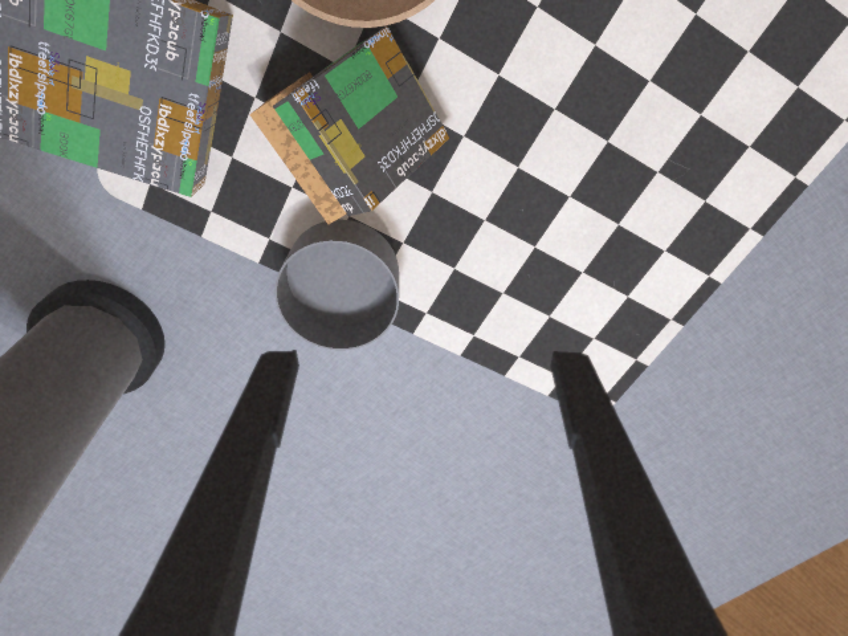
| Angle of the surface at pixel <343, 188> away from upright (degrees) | 46 |
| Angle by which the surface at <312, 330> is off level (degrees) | 89 |
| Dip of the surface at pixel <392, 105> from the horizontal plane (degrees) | 46 |
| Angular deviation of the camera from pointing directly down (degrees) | 30 |
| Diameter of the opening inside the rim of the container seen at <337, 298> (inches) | 3.1 |
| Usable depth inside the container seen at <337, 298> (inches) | 1.3 |
